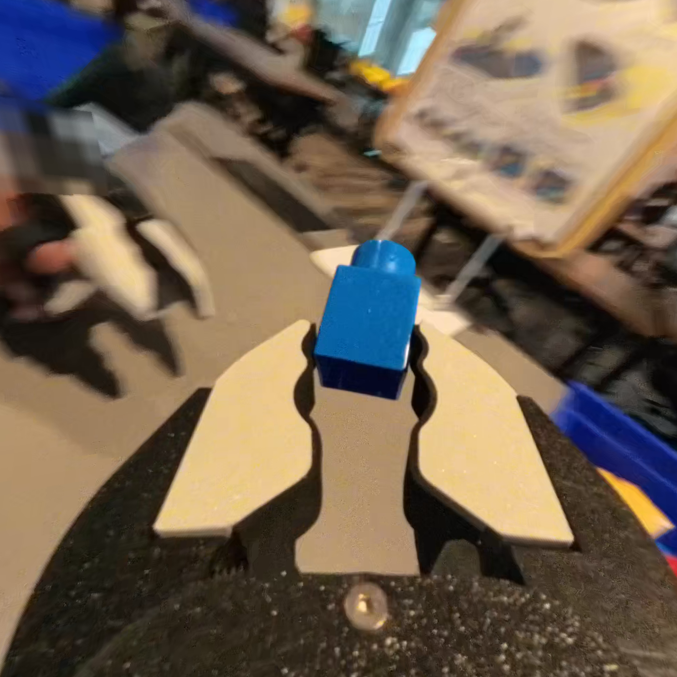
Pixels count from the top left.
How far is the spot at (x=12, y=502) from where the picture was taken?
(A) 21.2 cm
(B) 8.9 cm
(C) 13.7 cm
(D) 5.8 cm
(A) 21.2 cm
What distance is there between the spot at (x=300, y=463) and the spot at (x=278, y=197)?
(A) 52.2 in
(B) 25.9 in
(B) 25.9 in
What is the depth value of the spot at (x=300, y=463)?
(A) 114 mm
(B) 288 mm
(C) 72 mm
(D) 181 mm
(C) 72 mm
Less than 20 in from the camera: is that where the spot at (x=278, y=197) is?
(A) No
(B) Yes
(A) No
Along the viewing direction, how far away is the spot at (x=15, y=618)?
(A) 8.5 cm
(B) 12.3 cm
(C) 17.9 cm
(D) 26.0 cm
(C) 17.9 cm
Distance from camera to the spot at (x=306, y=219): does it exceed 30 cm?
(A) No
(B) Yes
(B) Yes
